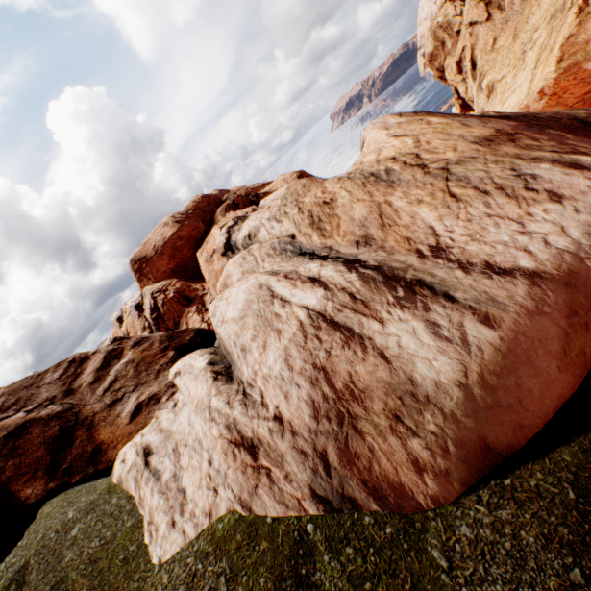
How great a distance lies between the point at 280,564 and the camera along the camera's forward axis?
2702 millimetres

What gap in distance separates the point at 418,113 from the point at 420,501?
261 inches

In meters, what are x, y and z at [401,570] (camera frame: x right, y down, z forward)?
(0.83, 2.17, 2.43)

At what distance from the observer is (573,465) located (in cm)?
252

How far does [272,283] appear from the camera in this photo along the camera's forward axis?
4228mm

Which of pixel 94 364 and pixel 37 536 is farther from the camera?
pixel 94 364

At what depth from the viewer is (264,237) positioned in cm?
586

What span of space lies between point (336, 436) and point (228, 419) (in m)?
1.25

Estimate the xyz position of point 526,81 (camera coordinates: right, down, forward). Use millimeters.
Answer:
(19172, -17832, 25907)

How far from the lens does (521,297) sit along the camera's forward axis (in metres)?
3.04

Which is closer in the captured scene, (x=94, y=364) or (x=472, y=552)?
(x=472, y=552)

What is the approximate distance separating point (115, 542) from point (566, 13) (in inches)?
1450

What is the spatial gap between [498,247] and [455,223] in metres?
0.58

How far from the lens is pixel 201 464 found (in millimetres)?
3608

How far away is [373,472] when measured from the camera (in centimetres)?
282

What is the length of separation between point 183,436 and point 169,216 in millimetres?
48715

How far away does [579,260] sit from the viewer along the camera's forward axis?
10.1 feet

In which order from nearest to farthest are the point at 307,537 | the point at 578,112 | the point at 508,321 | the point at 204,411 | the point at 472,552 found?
1. the point at 472,552
2. the point at 307,537
3. the point at 508,321
4. the point at 204,411
5. the point at 578,112

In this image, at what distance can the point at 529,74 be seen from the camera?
83.8 feet

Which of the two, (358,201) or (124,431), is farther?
(124,431)

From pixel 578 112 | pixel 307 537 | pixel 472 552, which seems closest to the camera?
pixel 472 552

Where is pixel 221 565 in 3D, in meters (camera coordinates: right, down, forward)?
(-0.69, 2.51, 2.83)

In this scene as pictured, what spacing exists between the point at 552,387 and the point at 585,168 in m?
2.47
